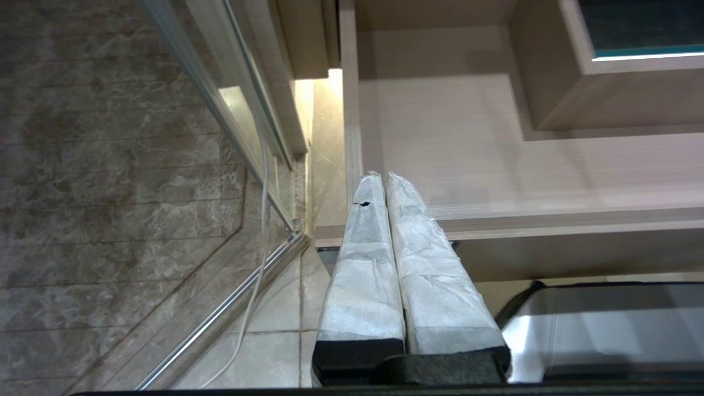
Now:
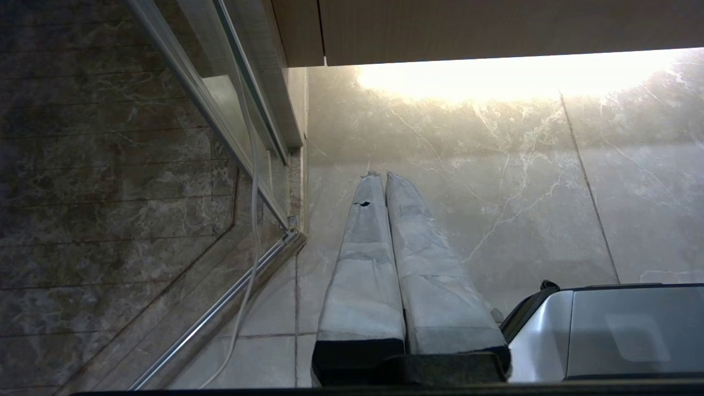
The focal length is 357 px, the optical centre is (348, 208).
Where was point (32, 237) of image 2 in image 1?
[52, 238]
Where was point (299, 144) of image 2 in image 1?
[304, 150]
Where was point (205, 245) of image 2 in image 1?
[215, 246]
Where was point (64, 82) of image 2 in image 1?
[80, 90]
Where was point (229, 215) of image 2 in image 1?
[237, 217]
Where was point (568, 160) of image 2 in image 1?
hidden
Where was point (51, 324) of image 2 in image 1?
[70, 319]
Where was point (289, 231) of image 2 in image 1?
[294, 233]
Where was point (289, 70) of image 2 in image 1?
[296, 82]
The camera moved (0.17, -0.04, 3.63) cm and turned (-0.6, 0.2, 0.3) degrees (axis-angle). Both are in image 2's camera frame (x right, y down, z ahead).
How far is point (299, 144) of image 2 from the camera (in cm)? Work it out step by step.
Same point in image 1: (304, 150)
Lens distortion: small
With the camera's turn undone = (304, 150) rotated by (0.6, -0.2, -0.3) degrees = (302, 146)
Disparity in x = 302 - 299 = 3 px, too small to triangulate
Depth by eye ~ 70.7 cm
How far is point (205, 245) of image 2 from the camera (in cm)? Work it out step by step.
Same point in image 1: (215, 246)
Lens distortion: small
With the camera's turn undone = (215, 246) rotated by (0.6, -0.2, -0.3) degrees = (214, 243)
Disparity in x = 214 - 205 = 9 px, too small to triangulate
Depth by eye ~ 65.8 cm
